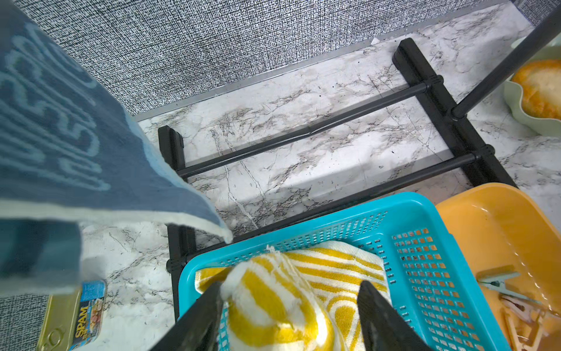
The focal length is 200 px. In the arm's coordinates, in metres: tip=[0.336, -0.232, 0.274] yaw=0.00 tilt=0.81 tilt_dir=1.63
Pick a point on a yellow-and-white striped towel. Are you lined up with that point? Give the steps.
Yellow-and-white striped towel: at (328, 268)
Going straight down, the gripper lands at: (297, 264)
Gap right in the image ≈ 0.043 m
Gap up in the image ≈ -0.002 m
Image right, in the arm's axes = (cos(yaw), sin(yaw)) = (cos(0.00), sin(0.00)) = (1.000, 0.000)
Image up, in the arm's axes = (-sin(yaw), cos(yaw)) = (0.000, 1.000)
Move = gap right · image right + gap up · image up = 0.043 · (1.000, 0.000) + (-0.002) · (0.000, 1.000) = (0.043, -0.002) m
New position = tip + move = (0.336, -0.232) + (0.043, -0.002) = (0.379, -0.234) m
Length of the move = √(0.043² + (-0.002)²) = 0.043 m
Lined up (within 0.02 m)? 0.043 ≥ 0.02, so no
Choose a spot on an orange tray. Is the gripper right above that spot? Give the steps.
Orange tray: at (503, 232)
Going straight down, the gripper lands at: (297, 264)
Gap right in the image ≈ 0.334 m
Gap up in the image ≈ 0.045 m
Image right, in the arm's axes = (cos(yaw), sin(yaw)) = (cos(0.00), sin(0.00)) = (1.000, 0.000)
Image up, in the arm's axes = (-sin(yaw), cos(yaw)) = (0.000, 1.000)
Move = gap right · image right + gap up · image up = 0.334 · (1.000, 0.000) + 0.045 · (0.000, 1.000) = (0.334, 0.045) m
New position = tip + move = (0.336, -0.232) + (0.334, 0.045) = (0.670, -0.187) m
Length of the move = √(0.334² + 0.045²) = 0.337 m
Lined up (within 0.02 m)? 0.337 ≥ 0.02, so no
